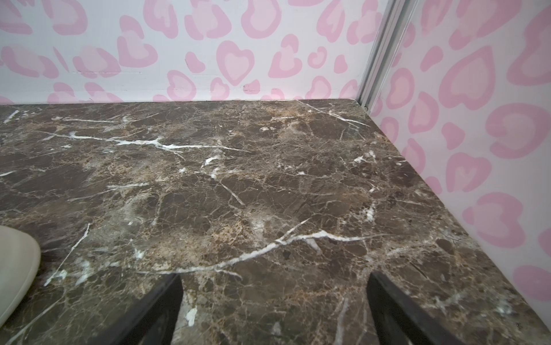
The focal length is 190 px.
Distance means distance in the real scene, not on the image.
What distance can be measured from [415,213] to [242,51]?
381mm

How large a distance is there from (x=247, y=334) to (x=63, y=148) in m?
0.341

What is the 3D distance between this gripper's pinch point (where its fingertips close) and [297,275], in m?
0.095

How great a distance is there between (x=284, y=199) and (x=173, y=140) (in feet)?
0.644

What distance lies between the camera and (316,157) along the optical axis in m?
0.290

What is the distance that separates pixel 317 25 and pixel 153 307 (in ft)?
1.447

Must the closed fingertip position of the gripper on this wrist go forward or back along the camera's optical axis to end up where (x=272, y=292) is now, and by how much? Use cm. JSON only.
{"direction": "forward", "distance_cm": 7.4}

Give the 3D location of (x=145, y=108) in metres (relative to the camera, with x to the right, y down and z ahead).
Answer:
(-0.237, -0.111, 0.355)

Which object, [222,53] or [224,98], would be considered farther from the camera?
[224,98]

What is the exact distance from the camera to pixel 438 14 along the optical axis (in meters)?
0.301

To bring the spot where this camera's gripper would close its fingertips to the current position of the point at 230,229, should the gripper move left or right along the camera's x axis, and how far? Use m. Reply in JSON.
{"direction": "left", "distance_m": 0.046}

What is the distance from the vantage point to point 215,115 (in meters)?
0.351

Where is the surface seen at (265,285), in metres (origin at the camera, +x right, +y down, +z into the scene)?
(-0.008, 0.093, 0.172)

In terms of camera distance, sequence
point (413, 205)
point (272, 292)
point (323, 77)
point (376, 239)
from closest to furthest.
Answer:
1. point (272, 292)
2. point (376, 239)
3. point (413, 205)
4. point (323, 77)

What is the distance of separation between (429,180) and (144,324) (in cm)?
40.5

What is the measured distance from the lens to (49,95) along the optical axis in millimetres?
376

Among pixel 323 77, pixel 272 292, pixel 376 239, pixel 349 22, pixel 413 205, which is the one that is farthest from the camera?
pixel 323 77

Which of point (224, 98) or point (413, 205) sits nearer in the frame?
point (413, 205)

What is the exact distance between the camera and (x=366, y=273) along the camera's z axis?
0.600 ft

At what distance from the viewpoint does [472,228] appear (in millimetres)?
265

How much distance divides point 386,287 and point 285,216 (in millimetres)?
143

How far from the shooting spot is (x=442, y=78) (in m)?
0.301

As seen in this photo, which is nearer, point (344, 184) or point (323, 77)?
point (344, 184)

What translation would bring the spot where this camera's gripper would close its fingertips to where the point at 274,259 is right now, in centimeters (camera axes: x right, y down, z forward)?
(0.1, 2.7, 9.3)

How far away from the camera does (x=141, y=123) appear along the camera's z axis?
32.3 centimetres

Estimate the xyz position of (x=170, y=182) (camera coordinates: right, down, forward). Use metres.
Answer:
(-0.131, 0.010, 0.243)

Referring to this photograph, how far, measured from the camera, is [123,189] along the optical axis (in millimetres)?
232
